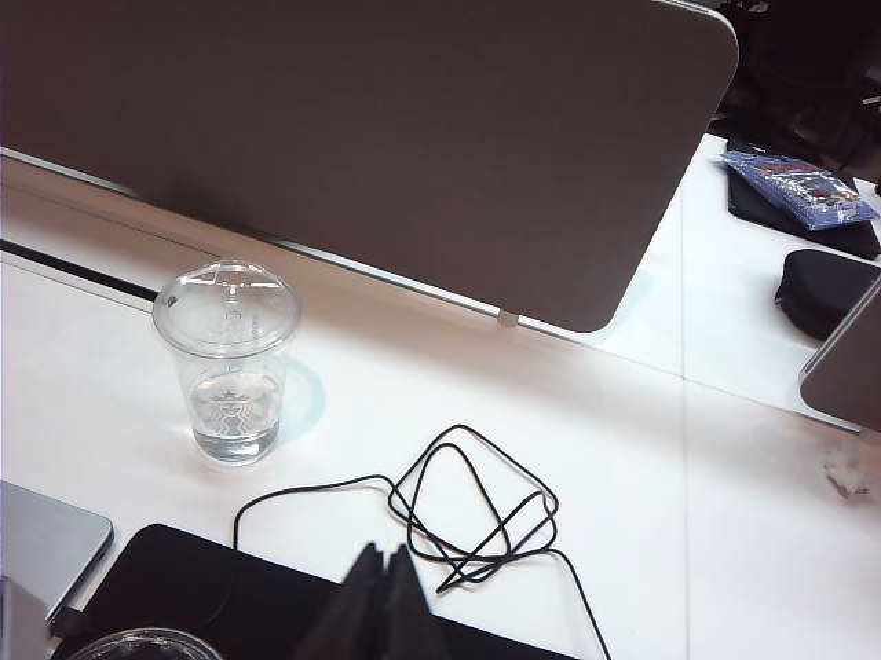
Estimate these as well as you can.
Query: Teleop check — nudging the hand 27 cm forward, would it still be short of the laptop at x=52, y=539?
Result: nope
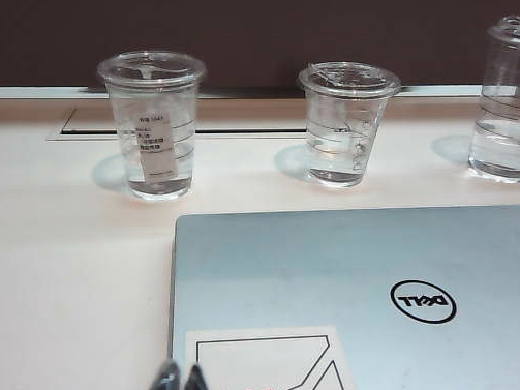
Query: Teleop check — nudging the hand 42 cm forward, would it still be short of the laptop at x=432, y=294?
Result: nope
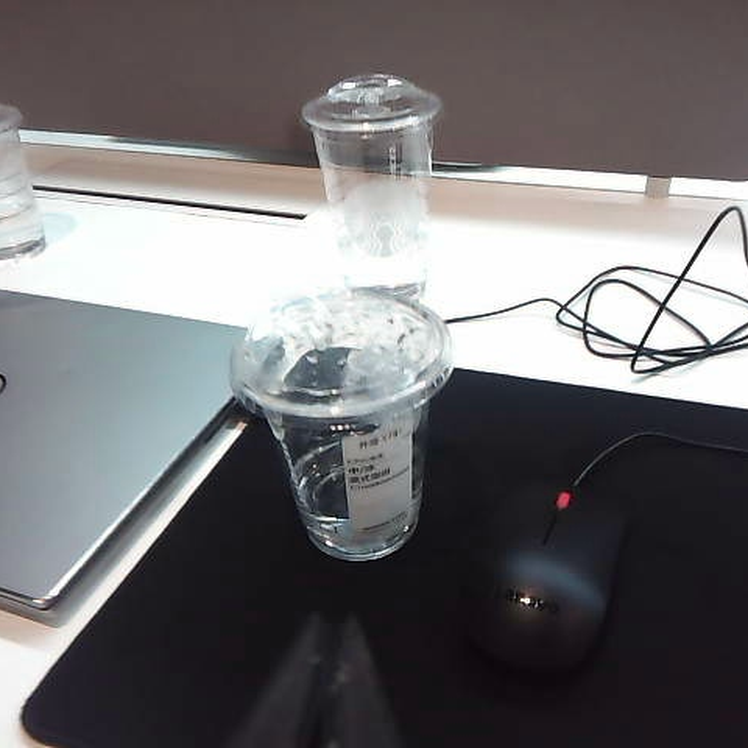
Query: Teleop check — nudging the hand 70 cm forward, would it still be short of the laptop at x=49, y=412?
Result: nope
